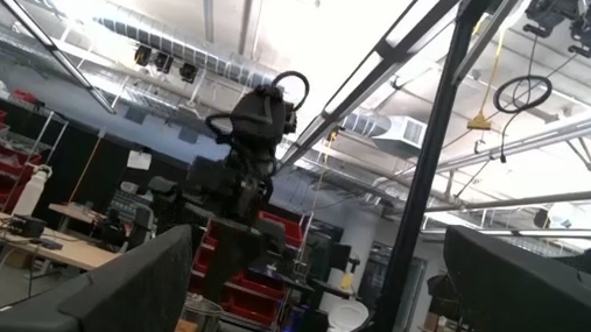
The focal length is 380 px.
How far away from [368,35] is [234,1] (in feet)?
3.714

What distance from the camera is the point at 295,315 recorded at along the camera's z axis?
3860 millimetres

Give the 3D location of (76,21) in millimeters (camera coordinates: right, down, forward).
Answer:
(-2255, -1485, 3862)

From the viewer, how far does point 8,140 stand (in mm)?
3650

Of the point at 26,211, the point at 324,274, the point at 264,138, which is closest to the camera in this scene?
the point at 264,138

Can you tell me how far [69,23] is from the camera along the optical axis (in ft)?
13.228

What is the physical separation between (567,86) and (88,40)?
455.3 centimetres

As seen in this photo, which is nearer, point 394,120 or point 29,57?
point 394,120

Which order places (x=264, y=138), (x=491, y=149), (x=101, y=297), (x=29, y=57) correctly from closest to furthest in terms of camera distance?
(x=101, y=297)
(x=264, y=138)
(x=491, y=149)
(x=29, y=57)

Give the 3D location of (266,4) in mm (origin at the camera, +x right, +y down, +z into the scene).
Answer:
(-234, -1289, 3045)

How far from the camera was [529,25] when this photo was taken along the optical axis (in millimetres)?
2192

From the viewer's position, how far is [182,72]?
13.891 feet

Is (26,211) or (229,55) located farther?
(229,55)

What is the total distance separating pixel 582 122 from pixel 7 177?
4.951 m

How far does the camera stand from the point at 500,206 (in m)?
4.174

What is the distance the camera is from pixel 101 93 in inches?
184.34

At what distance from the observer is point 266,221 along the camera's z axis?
0.434 m

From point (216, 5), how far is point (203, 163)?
3.201 meters

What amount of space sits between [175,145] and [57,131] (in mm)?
1348

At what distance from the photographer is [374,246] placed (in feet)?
15.980

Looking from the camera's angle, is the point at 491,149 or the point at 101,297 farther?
the point at 491,149

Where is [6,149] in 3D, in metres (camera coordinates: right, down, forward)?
(-2.867, -0.161, 3.659)

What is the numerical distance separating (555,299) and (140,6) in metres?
4.128
